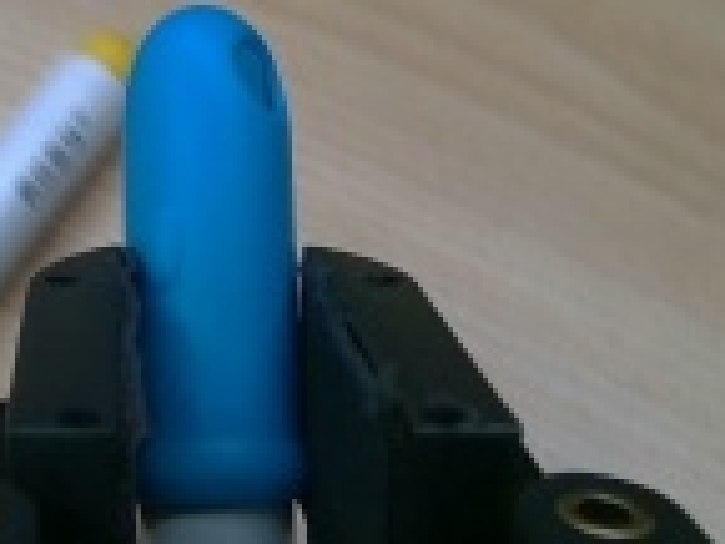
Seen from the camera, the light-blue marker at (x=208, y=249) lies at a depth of 103 millimeters.
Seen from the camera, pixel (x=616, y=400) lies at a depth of 171 millimeters.
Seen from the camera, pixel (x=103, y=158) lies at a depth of 178 millimeters.
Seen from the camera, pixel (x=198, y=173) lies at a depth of 108 millimeters.
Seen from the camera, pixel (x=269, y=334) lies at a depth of 99 millimeters.
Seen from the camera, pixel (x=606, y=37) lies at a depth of 207 millimeters.
